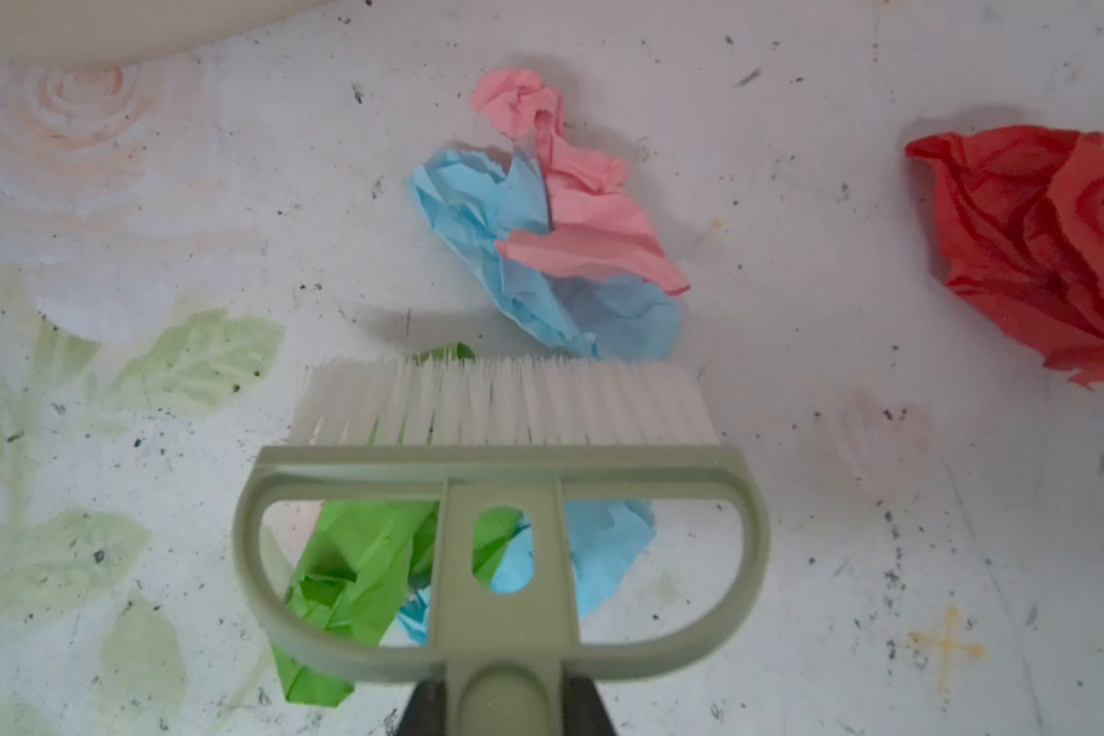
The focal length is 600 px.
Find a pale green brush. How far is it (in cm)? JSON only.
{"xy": [530, 436], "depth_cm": 11.3}
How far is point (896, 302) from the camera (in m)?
0.204
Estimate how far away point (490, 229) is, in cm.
18.9
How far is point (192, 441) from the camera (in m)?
0.186
